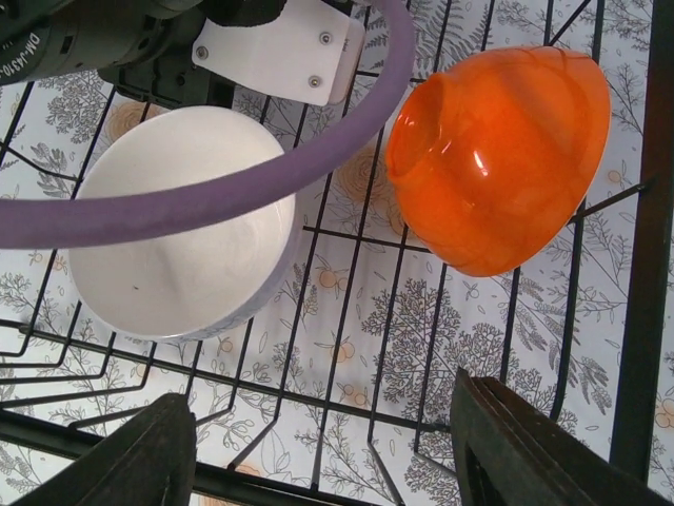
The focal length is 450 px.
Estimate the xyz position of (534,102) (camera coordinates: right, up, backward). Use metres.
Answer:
(0.082, 0.062, -0.193)

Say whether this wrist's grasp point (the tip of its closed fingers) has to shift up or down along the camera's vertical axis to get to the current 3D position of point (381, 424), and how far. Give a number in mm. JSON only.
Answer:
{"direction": "down", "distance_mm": 68}

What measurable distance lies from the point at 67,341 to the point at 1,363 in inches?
1.78

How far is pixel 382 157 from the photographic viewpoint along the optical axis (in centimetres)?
31.3

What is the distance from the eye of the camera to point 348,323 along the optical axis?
0.939 ft

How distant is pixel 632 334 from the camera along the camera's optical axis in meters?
0.14

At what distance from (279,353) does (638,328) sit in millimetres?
194

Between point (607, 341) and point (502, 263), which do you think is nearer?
point (502, 263)

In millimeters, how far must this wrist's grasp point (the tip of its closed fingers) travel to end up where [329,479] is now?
195

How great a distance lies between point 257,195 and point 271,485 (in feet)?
0.28

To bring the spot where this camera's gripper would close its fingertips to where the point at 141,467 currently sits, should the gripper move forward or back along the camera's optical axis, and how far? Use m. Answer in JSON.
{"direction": "back", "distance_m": 0.029}

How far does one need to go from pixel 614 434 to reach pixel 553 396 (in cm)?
15.4

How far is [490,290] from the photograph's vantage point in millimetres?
293

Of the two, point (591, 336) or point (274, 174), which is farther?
point (591, 336)

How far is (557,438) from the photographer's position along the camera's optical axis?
67 millimetres

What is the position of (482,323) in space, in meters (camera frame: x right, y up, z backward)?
(0.091, -0.044, -0.288)

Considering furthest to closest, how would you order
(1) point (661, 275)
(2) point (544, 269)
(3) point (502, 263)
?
(2) point (544, 269) > (3) point (502, 263) > (1) point (661, 275)

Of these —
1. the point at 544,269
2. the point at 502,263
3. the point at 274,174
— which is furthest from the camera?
the point at 544,269

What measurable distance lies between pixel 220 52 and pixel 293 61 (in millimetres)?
35

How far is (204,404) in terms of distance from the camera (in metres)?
0.27

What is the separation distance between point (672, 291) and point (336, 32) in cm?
26.0

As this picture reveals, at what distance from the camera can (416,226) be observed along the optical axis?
0.23 meters

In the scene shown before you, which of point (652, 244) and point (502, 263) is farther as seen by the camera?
point (502, 263)

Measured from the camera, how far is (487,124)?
19.4 cm

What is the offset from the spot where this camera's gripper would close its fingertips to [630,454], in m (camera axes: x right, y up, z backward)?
(0.086, -0.022, -0.035)

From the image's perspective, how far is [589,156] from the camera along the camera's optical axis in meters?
0.19

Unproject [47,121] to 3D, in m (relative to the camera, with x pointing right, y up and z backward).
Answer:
(-0.213, 0.096, -0.318)
